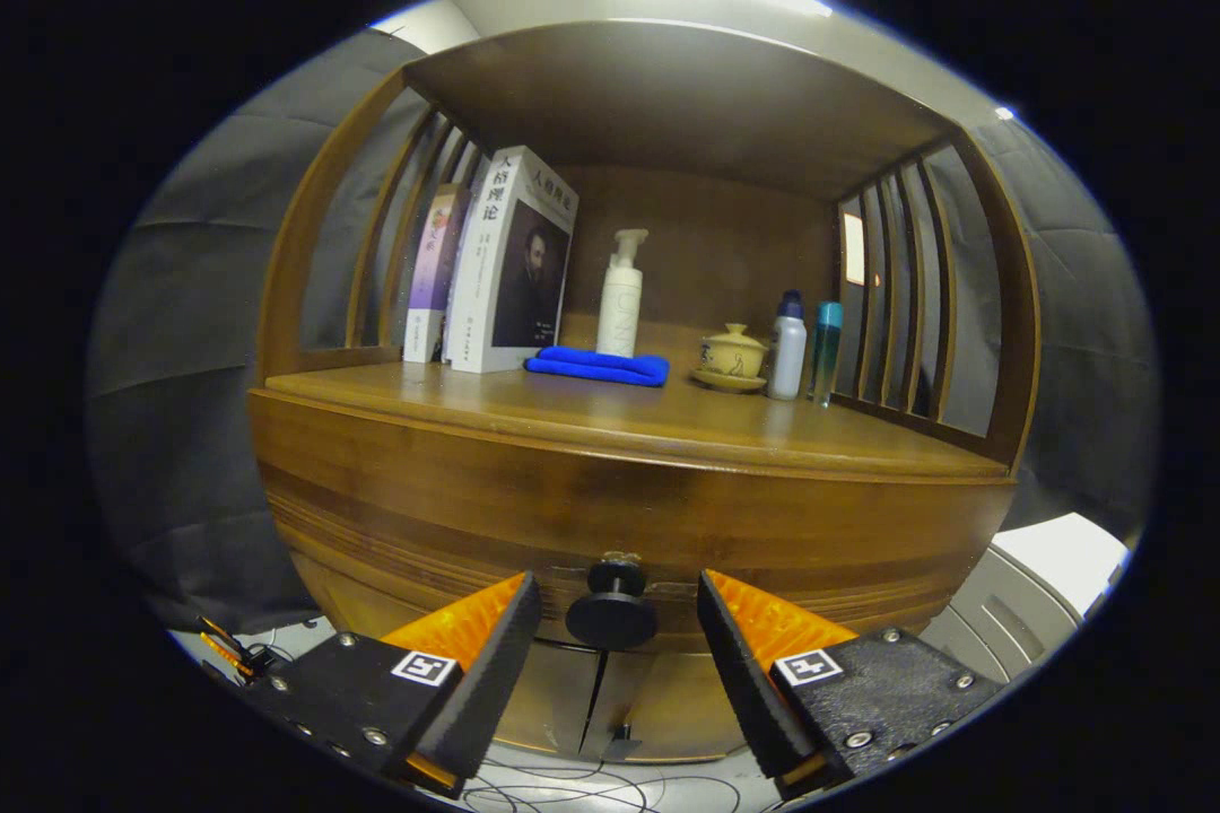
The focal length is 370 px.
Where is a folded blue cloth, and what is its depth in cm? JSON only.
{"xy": [598, 365], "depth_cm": 35.5}
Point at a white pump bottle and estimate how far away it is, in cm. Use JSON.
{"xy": [621, 296], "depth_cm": 38.6}
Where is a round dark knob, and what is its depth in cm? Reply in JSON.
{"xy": [612, 613], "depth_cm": 12.4}
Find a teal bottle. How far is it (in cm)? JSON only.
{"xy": [827, 349], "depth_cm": 38.7}
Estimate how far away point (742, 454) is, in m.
0.157
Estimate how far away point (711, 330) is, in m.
0.491
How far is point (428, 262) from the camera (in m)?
0.318
